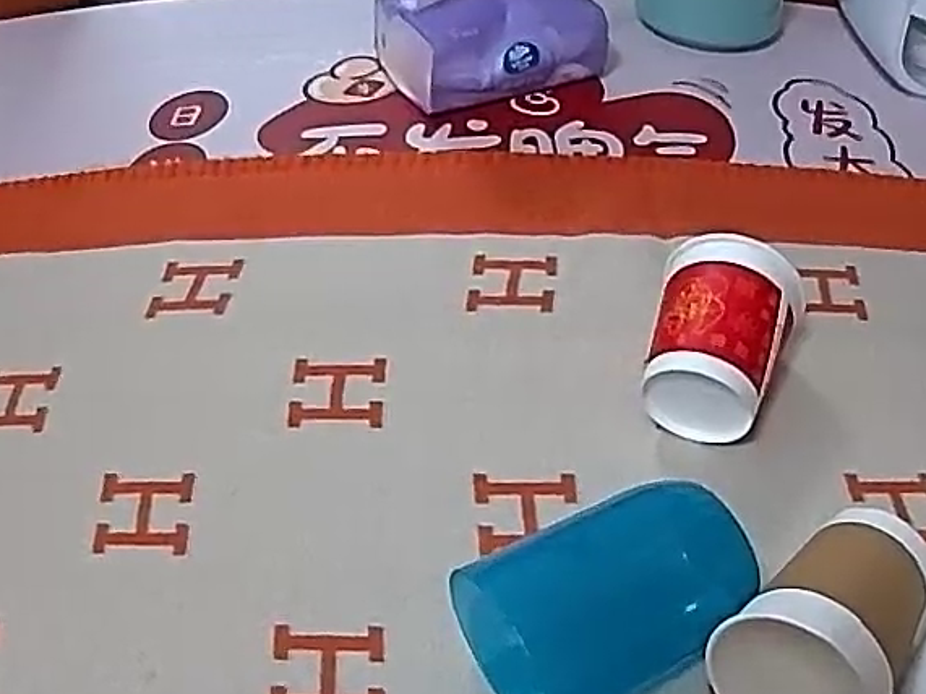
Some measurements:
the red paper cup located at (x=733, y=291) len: 9.5 cm
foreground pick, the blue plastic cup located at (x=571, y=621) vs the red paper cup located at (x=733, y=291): the blue plastic cup
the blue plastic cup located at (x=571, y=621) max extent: 11.2 cm
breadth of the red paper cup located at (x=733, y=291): 5.7 cm
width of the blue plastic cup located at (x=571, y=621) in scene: 6.9 cm
